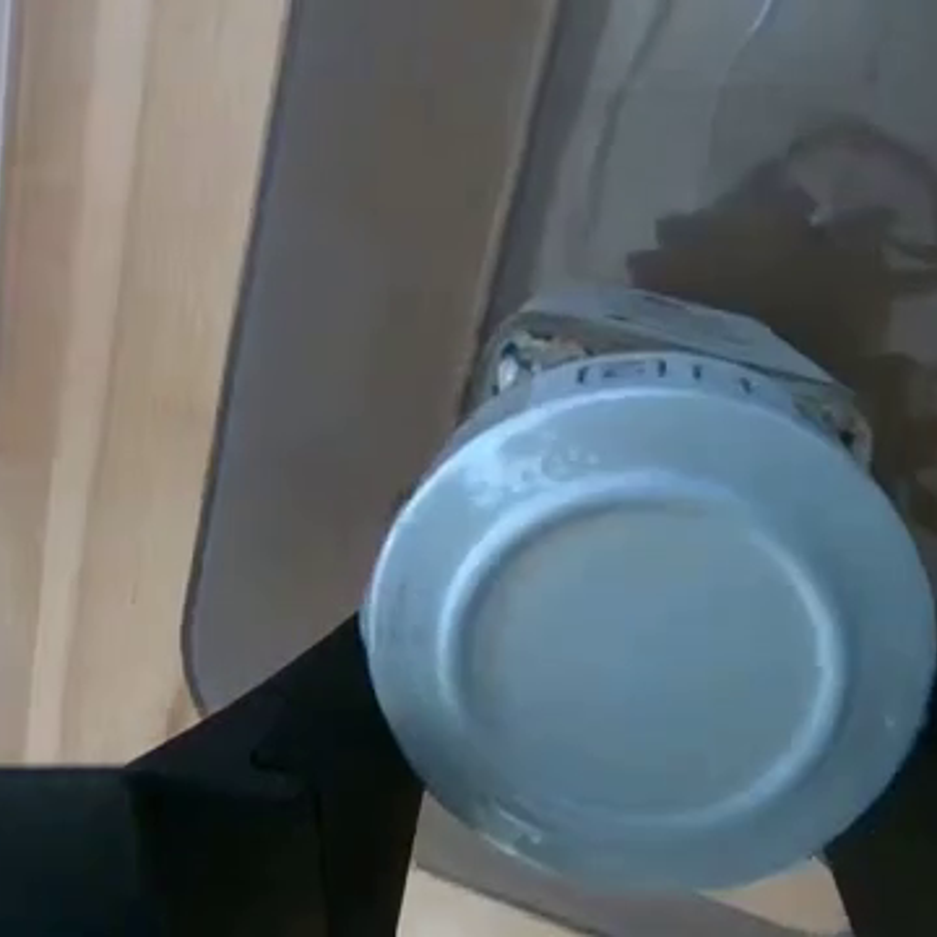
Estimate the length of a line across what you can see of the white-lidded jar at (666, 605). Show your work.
True span ~ 4.5 cm
Endpoints: (425, 477), (914, 738)
Span in the image = sqrt((914 - 425)**2 + (738 - 477)**2) = 554 px
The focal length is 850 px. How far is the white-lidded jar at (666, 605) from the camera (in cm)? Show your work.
Distance from the camera = focal length * true span / span in the image = 850 * 4.5 / 554 = 6.9 cm
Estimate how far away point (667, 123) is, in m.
0.15
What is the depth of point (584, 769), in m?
0.07
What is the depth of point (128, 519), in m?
0.20
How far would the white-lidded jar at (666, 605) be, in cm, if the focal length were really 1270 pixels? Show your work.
Distance from the camera = focal length * true span / span in the image = 1270 * 4.5 / 554 = 10.3 cm
